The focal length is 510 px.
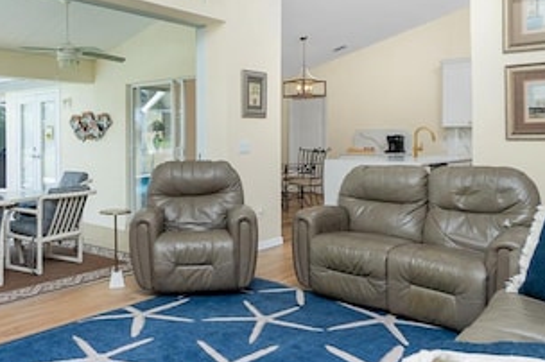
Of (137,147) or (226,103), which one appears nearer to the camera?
(226,103)

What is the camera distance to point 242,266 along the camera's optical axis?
12.5ft

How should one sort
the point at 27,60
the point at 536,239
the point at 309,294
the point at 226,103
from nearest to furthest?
the point at 536,239 → the point at 309,294 → the point at 226,103 → the point at 27,60

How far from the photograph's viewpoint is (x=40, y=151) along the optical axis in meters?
8.41

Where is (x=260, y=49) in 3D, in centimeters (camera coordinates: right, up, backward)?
(-14, 139, -533)

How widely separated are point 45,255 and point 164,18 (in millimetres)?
2680

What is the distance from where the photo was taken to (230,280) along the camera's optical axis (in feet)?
12.4

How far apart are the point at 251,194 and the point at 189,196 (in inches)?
47.3

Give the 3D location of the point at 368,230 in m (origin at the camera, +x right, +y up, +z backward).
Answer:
(0.69, -0.35, -3.97)

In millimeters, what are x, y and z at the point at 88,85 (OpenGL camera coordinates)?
(-2840, 1480, -7543)

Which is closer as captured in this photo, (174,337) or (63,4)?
(174,337)

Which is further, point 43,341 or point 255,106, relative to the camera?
point 255,106

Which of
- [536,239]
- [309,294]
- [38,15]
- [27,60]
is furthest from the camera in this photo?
[27,60]

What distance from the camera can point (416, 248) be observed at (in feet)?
11.3

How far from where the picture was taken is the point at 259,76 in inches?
209

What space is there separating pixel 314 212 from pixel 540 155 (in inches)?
64.3

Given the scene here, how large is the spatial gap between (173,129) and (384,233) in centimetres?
389

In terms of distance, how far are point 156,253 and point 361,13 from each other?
5.48 m

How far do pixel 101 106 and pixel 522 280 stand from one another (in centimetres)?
629

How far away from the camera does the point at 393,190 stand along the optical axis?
3957 millimetres

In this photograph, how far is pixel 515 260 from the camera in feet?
9.40

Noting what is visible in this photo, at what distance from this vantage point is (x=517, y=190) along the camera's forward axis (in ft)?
11.5

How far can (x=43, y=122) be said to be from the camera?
8277mm
